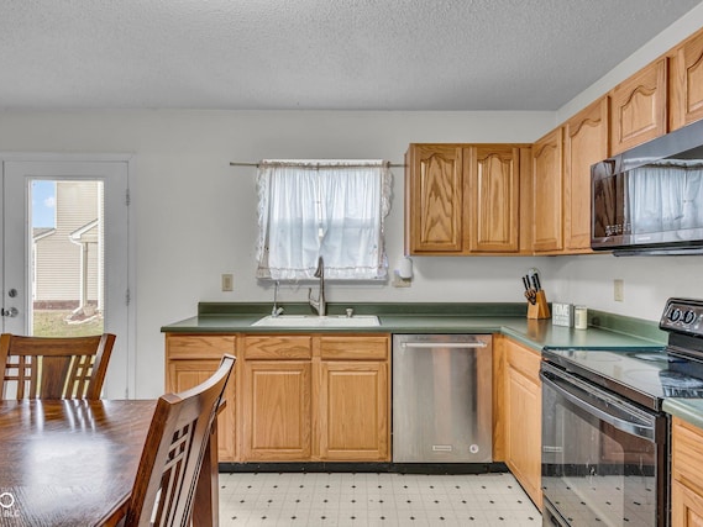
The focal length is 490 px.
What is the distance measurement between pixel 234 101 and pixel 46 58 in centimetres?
102

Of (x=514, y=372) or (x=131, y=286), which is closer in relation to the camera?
(x=514, y=372)

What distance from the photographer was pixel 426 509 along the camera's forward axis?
2.39m

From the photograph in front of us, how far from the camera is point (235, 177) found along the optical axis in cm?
333

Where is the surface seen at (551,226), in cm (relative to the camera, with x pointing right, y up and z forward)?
(110, 20, 264)

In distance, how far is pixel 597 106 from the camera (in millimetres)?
2162

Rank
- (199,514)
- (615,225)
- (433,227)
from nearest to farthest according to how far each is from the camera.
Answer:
(199,514) → (615,225) → (433,227)

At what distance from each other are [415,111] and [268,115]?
1.00 metres

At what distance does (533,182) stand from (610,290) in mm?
778

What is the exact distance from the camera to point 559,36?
2237mm

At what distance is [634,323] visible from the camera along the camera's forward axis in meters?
2.38

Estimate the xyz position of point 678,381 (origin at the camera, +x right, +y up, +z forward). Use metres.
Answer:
(1.02, -0.37, 1.50)

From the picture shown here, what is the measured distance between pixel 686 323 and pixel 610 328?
2.56 feet

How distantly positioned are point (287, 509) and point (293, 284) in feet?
4.64

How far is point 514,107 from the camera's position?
3.24 m

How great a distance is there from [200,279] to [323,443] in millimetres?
1391

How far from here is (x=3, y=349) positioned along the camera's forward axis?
180 centimetres

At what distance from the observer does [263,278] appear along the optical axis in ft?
10.8

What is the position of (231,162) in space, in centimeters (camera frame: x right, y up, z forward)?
(-82, 69, 333)

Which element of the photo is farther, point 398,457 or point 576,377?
point 398,457

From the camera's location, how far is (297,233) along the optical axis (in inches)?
130

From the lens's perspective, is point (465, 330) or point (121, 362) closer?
point (465, 330)

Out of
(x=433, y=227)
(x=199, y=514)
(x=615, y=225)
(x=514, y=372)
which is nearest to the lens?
(x=199, y=514)
